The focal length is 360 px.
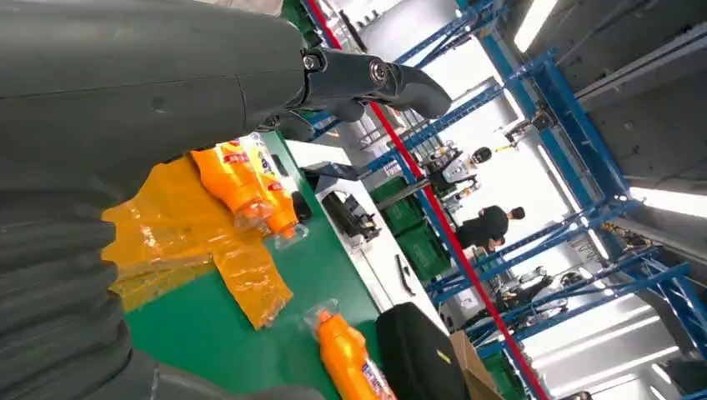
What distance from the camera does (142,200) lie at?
1.409 feet
